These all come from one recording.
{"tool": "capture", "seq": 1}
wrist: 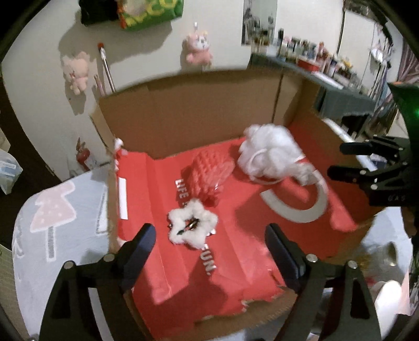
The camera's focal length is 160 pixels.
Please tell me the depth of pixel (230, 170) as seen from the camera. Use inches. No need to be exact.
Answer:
8 inches, roughly.
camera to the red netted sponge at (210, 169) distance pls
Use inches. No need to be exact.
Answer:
It's roughly 7 inches from the lens.
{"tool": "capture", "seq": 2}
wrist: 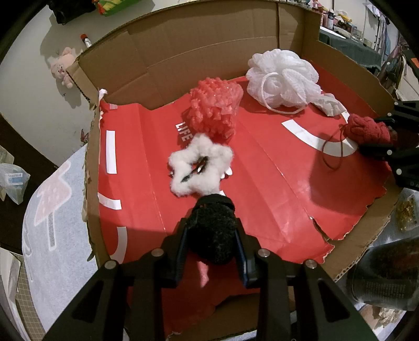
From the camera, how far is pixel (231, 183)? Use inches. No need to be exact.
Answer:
It's roughly 6 inches from the lens.
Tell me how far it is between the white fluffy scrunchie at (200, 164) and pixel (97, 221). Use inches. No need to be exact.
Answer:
It's about 4 inches.
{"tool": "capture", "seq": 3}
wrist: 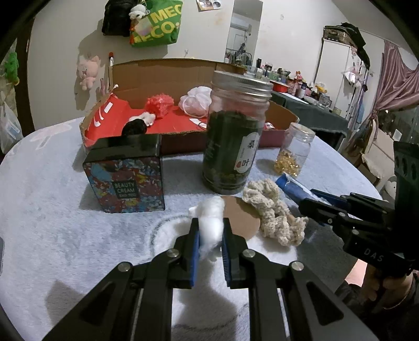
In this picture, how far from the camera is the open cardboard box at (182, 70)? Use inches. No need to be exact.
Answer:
Roughly 14 inches from the viewpoint.
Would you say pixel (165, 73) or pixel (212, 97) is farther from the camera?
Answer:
Probably pixel (165, 73).
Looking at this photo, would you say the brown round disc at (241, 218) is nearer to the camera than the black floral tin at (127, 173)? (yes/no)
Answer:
no
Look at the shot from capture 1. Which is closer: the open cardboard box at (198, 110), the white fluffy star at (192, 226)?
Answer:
The white fluffy star, I think.
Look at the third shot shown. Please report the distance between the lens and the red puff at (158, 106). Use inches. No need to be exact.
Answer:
Estimated at 11 inches.
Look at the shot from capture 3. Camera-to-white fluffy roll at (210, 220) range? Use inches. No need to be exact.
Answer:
The camera is 4 inches from the white fluffy roll at (210, 220).
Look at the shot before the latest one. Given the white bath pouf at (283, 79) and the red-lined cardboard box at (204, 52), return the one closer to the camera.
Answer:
The white bath pouf is closer to the camera.
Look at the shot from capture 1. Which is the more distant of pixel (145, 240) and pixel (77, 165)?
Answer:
Looks like pixel (77, 165).
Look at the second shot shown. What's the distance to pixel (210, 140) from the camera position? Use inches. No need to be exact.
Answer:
6 inches from the camera.
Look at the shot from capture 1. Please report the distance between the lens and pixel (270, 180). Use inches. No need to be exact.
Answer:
I'd estimate 10 inches.
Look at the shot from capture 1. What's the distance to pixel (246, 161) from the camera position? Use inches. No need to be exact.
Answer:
The camera is 9 inches from pixel (246, 161).
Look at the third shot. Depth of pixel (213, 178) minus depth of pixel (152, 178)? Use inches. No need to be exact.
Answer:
2 inches behind.
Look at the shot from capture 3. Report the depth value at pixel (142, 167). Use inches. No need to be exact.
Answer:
Maybe 5 inches.
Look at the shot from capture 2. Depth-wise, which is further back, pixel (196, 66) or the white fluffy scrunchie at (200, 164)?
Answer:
I think pixel (196, 66).
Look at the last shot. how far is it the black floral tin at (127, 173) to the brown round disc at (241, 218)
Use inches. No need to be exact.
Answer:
Somewhere around 4 inches.
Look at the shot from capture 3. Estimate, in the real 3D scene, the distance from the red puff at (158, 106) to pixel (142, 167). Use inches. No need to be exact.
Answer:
About 9 inches apart.
